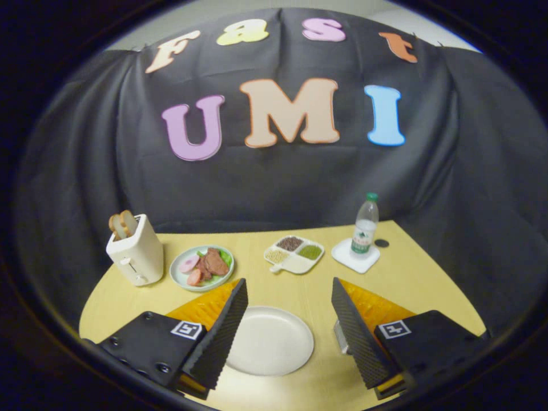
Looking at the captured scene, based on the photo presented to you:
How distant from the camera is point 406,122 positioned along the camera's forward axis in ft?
1.942

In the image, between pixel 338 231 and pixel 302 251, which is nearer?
pixel 302 251

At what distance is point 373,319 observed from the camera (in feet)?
0.228

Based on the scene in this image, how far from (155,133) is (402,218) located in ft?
4.178

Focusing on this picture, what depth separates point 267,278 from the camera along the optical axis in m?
0.475

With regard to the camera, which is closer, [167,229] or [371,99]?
[371,99]

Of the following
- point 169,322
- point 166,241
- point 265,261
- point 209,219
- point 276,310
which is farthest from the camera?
point 209,219

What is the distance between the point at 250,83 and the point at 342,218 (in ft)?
2.503

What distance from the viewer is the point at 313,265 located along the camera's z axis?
51.7 cm

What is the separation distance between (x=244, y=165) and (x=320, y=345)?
0.702 m

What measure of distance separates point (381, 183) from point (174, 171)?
90.2 centimetres

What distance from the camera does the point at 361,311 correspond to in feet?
0.264

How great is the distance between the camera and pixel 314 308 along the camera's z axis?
36.4 centimetres

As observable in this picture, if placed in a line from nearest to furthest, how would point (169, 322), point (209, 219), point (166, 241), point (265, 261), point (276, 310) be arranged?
point (169, 322) → point (276, 310) → point (265, 261) → point (166, 241) → point (209, 219)

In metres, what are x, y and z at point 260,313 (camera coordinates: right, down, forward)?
(-0.036, 0.264, 0.341)

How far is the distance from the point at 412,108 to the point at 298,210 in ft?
2.528

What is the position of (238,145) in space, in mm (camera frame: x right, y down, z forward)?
(-139, -262, 680)

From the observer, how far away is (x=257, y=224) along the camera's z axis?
0.825 metres

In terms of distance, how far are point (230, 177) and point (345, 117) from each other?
52.7cm

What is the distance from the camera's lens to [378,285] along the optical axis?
40.5cm

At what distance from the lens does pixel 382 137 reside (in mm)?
637

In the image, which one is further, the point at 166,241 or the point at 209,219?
the point at 209,219

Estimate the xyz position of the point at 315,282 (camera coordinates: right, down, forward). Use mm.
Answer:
(108, 235, 451)
